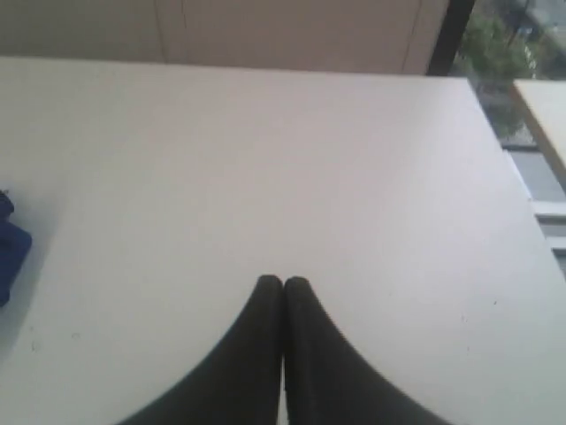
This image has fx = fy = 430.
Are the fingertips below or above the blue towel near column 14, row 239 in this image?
Below.
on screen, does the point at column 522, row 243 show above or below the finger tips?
Above.
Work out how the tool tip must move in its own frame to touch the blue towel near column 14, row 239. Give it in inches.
Left: 9.5 in, down: 4.3 in, forward: 10.4 in.
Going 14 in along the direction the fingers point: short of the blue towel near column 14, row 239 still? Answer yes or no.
No.
